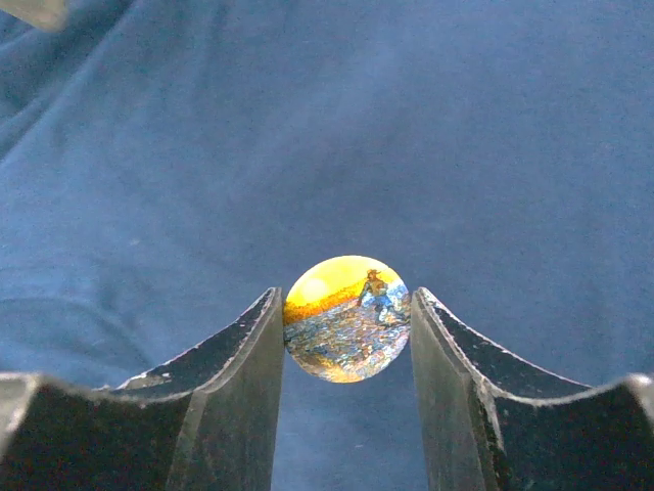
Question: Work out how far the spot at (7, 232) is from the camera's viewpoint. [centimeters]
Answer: 23.3 centimeters

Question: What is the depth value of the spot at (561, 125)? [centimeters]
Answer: 23.2 centimeters

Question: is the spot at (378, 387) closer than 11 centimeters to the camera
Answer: no

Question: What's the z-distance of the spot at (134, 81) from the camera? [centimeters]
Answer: 24.7 centimeters

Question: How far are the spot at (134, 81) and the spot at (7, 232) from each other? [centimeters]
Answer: 10.2 centimeters

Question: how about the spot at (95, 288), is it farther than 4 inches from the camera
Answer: yes

